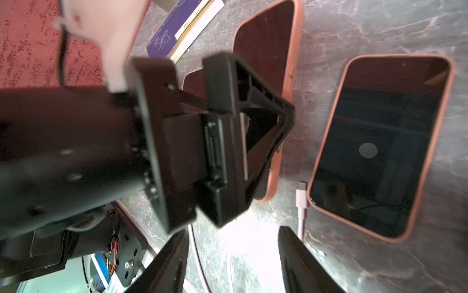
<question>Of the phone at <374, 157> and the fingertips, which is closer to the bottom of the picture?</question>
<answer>The fingertips are nearer the bottom of the picture than the phone at <374, 157>.</answer>
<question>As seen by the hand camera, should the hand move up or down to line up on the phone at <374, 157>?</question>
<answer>Up, toward the phone at <374, 157>.</answer>
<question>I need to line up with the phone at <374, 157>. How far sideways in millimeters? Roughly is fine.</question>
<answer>It comes to 126 mm right.</answer>
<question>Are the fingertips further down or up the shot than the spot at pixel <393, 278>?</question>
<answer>The fingertips are further up in the shot.</answer>
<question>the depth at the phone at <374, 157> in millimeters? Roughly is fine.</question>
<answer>Roughly 145 mm.</answer>
